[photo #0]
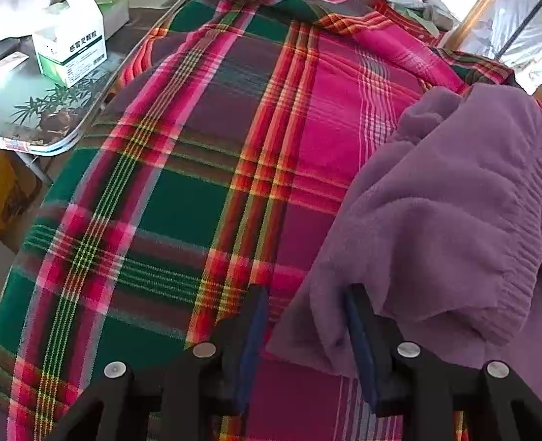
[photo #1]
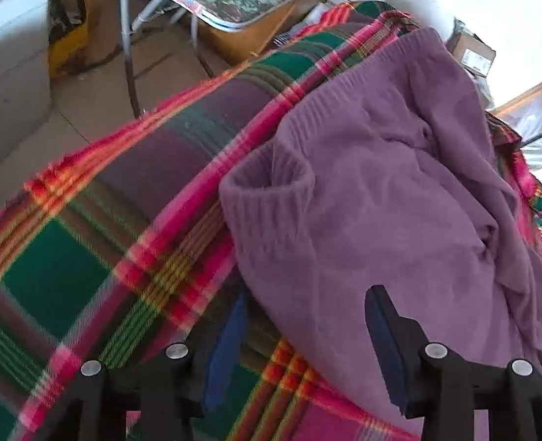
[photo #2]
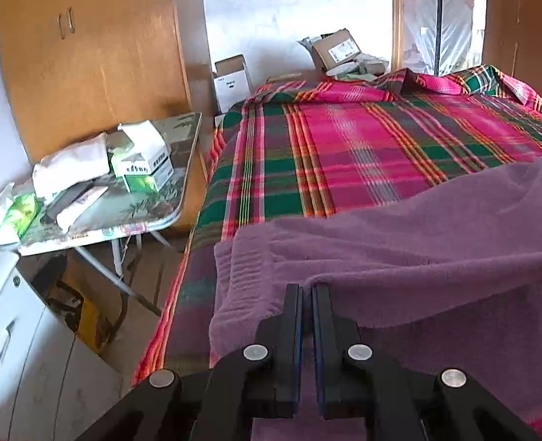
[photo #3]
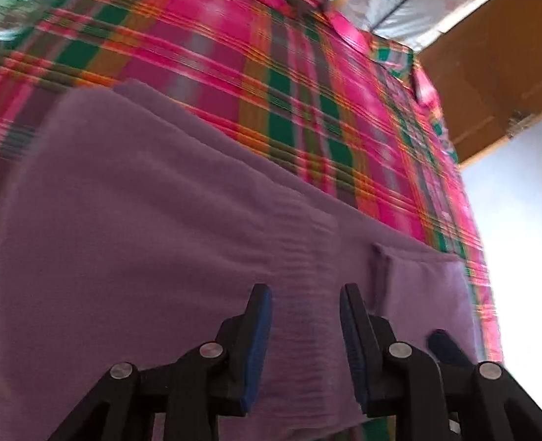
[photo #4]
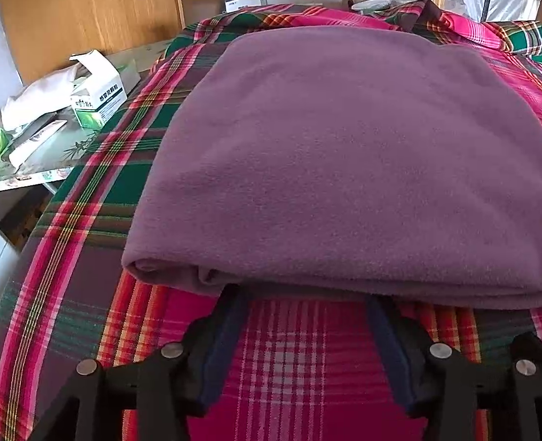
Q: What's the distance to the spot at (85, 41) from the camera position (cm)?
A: The spot at (85, 41) sits about 78.9 cm away.
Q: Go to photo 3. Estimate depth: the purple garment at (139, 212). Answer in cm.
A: It's about 15.2 cm away.
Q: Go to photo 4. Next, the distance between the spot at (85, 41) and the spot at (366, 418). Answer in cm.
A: Looks like 121.9 cm.
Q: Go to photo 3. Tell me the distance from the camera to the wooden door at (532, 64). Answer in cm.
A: I'd say 91.0 cm.
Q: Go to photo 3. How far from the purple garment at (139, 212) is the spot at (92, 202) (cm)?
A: About 2.7 cm.
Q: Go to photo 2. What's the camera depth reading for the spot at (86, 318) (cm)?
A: 81.3 cm from the camera.
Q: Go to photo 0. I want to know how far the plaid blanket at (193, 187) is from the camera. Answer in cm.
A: 14.9 cm, roughly.
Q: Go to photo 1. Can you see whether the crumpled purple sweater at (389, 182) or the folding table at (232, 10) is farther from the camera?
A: The folding table, it's more distant.
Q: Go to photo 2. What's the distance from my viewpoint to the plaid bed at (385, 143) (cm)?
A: Roughly 37.7 cm.
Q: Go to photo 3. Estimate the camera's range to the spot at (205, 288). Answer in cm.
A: Approximately 15.6 cm.
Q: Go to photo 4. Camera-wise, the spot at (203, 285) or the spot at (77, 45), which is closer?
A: The closer one is the spot at (203, 285).
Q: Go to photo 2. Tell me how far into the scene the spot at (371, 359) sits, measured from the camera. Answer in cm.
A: Around 7.3 cm.
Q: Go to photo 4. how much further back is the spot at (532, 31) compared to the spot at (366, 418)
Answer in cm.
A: 22.3 cm behind.
